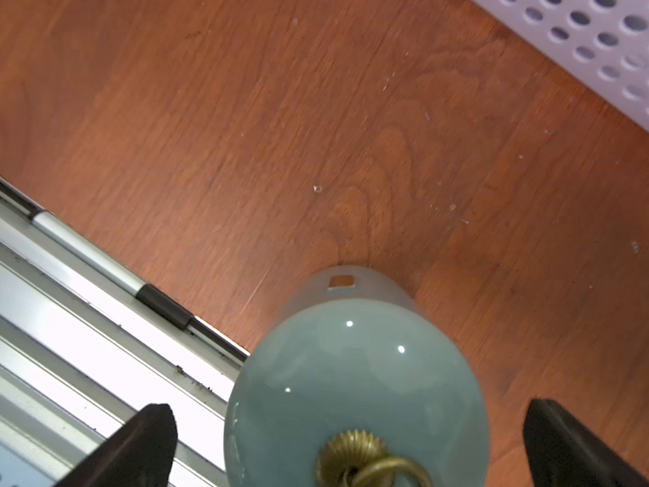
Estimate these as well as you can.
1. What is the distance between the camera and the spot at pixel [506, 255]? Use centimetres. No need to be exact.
roughly 19cm
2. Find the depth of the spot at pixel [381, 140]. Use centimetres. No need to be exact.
roughly 19cm
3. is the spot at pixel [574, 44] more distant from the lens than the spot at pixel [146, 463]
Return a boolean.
true
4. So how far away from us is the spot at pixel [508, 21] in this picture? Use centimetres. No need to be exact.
roughly 17cm
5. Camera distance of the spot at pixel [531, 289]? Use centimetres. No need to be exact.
roughly 19cm
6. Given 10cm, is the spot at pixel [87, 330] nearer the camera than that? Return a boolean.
false
